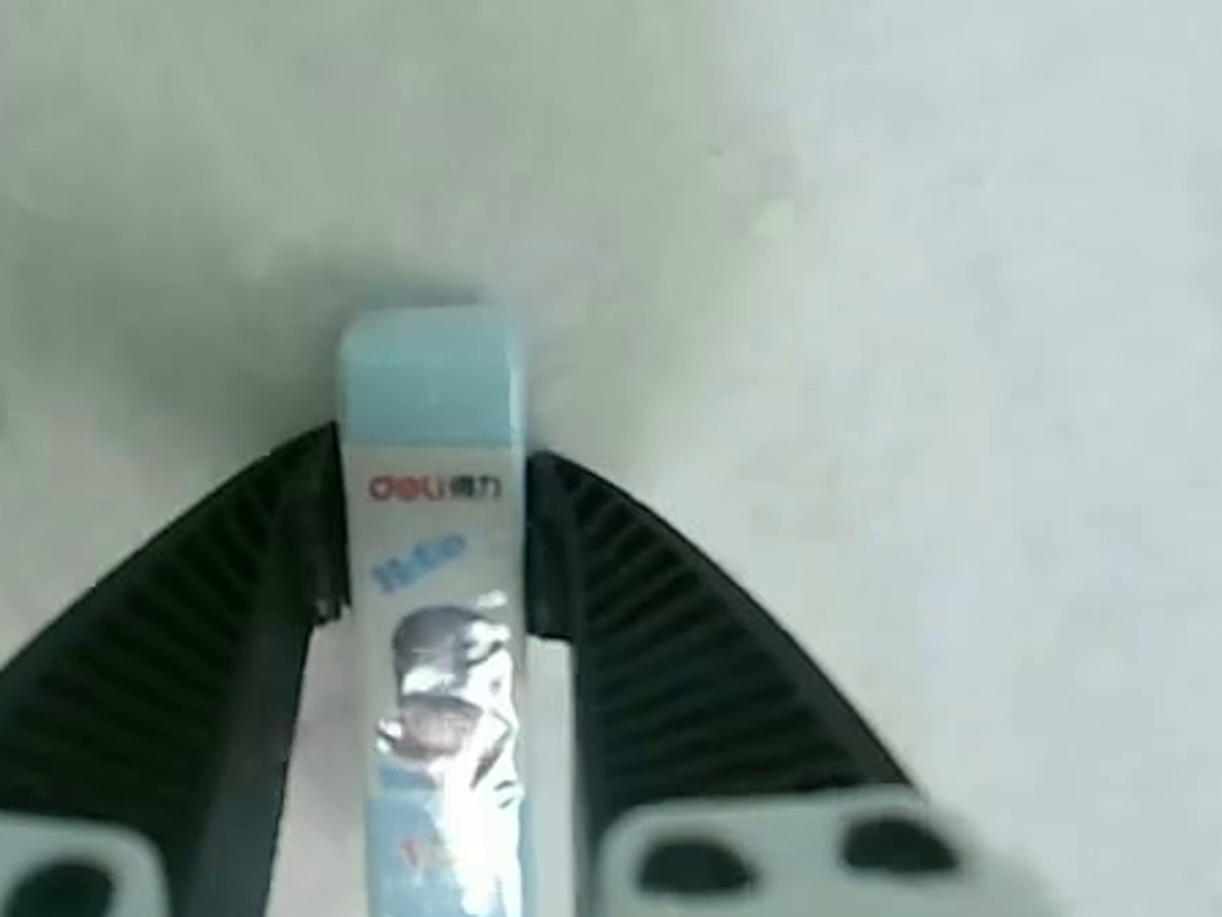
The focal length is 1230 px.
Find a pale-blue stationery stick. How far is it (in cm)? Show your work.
Pixel: (435, 582)
Endpoints: (355, 621), (521, 619)
Size in pixels = sqrt((521 - 355)**2 + (621 - 619)**2) = 166 px
True size ~ 1.7 cm
Depth = focal length * true size / size in pixels = 1230 * 1.7 / 166 = 12.6 cm
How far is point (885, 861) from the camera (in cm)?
7.3
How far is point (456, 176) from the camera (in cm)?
13.5
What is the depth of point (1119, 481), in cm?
14.5
